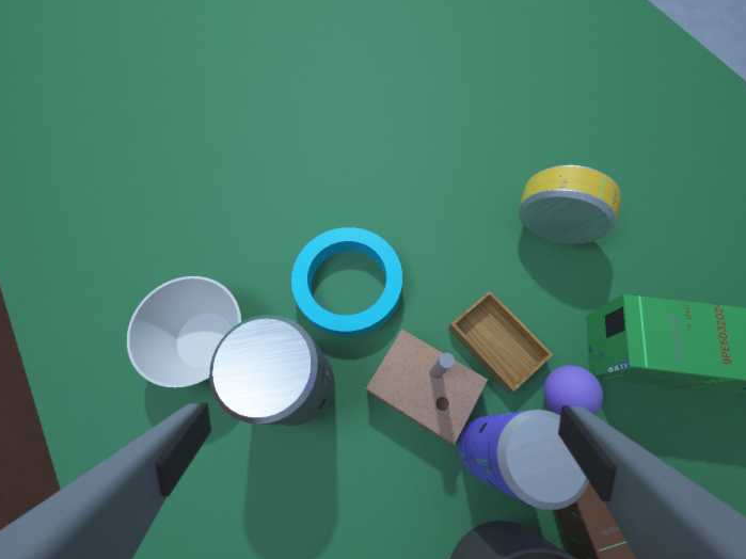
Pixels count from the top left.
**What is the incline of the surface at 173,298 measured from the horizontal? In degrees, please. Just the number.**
66

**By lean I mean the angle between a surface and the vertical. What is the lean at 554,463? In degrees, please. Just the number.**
90

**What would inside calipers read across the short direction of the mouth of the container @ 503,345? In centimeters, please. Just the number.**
4.5

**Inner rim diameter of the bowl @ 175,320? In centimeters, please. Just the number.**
9.3

